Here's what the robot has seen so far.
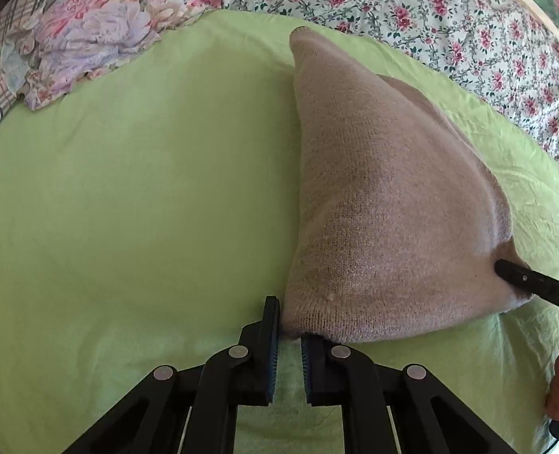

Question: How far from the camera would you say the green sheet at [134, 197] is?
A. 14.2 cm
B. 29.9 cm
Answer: A

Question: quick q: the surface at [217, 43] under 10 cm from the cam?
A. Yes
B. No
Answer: B

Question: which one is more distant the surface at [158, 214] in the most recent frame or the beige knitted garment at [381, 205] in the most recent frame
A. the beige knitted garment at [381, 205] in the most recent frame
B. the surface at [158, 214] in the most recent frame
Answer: B

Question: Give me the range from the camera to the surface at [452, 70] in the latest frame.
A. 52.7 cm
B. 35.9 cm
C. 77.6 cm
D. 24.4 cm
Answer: B

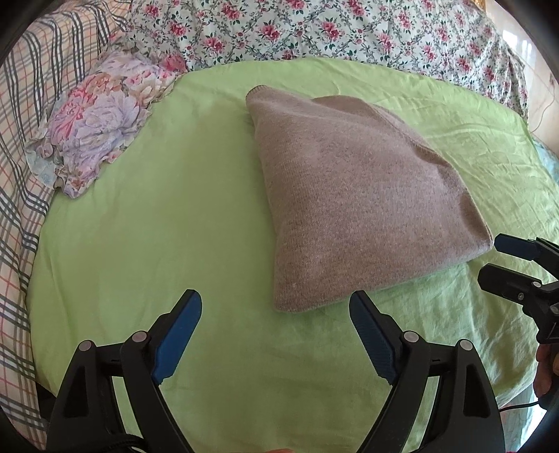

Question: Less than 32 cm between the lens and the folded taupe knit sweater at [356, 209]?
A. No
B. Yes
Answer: B

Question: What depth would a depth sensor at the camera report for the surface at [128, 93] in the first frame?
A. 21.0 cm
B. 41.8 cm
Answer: A

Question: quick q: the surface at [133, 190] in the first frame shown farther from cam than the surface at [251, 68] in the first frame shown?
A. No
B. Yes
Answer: A

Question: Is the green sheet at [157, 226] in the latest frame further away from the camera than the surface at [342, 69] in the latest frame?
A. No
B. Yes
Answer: A

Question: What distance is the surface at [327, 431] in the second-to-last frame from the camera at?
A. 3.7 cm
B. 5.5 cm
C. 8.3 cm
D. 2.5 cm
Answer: C

